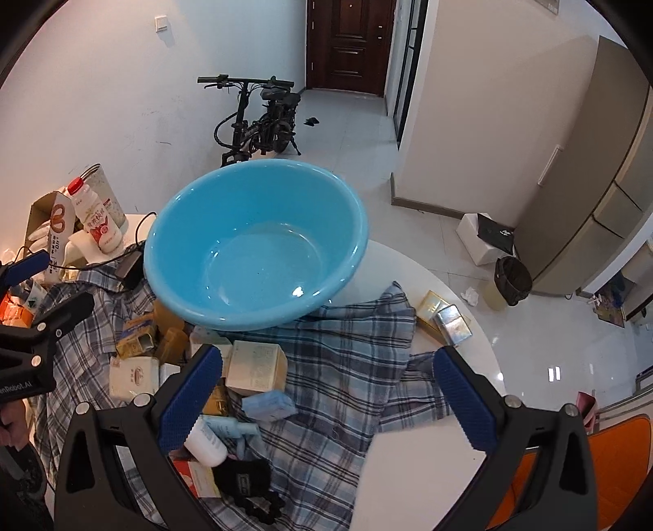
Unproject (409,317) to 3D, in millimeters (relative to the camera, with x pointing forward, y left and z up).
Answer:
(338, -118, -61)

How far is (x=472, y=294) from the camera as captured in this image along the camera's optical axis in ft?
3.994

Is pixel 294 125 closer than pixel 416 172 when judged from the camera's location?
No

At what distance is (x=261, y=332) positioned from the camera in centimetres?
32.8

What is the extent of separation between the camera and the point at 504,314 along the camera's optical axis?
1.158 meters

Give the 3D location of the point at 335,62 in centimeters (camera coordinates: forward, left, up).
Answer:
(266.1, -14.2, 305.5)

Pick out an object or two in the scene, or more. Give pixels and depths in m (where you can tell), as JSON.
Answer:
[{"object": "plaid cloth", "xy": [351, 368], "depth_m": 0.303}, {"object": "tabletop", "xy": [425, 482]}]

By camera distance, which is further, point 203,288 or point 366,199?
point 366,199

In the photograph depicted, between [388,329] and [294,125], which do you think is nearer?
[388,329]

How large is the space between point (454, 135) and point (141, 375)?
5.027 ft

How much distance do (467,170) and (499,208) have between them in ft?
1.340

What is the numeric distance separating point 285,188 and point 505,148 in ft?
4.530

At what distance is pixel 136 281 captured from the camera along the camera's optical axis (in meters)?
0.367

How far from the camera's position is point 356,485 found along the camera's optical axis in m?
0.226

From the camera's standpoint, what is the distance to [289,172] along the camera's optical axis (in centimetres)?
38.9

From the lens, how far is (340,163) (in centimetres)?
186.1

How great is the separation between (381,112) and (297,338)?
321.7 centimetres

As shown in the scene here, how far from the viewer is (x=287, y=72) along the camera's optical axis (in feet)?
7.243
